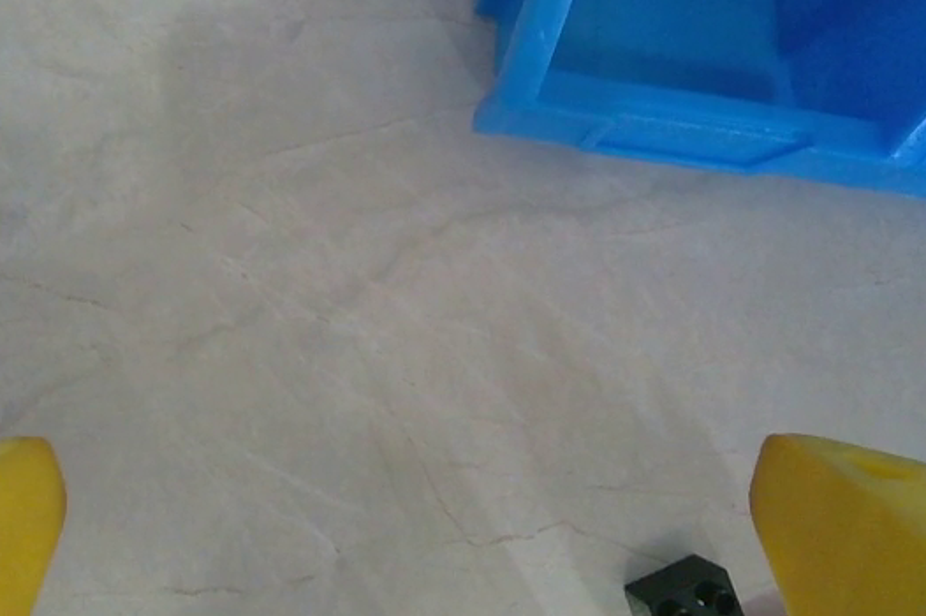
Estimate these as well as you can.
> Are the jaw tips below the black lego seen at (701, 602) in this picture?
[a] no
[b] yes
a
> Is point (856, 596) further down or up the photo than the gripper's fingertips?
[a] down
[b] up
a
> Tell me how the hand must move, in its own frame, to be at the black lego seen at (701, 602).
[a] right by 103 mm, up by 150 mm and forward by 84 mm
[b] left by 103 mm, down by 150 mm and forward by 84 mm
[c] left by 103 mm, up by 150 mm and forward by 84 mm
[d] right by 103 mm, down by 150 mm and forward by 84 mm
d
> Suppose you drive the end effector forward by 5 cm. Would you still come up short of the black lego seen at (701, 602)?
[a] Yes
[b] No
a
